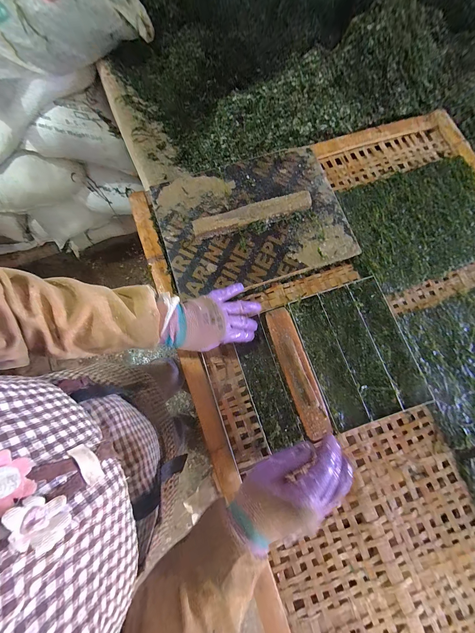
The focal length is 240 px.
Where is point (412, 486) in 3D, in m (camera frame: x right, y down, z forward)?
(0.301, 0.293, 0.409)

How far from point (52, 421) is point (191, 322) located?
0.619 ft

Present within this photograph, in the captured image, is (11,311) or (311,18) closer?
(11,311)

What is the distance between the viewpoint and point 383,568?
0.385m

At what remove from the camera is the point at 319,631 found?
370mm

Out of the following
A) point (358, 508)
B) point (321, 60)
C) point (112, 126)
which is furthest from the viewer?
point (112, 126)

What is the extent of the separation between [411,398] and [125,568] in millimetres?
469

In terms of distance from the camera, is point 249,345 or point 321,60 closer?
point 249,345

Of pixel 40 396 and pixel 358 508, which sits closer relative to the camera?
pixel 40 396

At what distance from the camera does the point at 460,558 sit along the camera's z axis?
39.3 centimetres

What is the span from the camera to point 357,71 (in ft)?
1.817

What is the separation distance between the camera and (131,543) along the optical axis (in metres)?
0.225

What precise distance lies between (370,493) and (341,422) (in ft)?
0.430

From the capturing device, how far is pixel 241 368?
435 millimetres

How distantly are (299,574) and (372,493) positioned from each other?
0.176m

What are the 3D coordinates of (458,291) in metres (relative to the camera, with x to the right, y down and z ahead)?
(0.457, -0.051, 0.492)

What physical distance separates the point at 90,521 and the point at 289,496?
17.9cm

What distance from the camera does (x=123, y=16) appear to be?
0.683m

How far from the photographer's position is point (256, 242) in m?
0.472

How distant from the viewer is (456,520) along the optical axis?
15.88 inches

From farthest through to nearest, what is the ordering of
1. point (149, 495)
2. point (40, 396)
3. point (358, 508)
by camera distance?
point (358, 508), point (149, 495), point (40, 396)

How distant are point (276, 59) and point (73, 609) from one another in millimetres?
1259

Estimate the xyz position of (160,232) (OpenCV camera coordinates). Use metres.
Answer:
(-0.155, -0.169, 0.481)
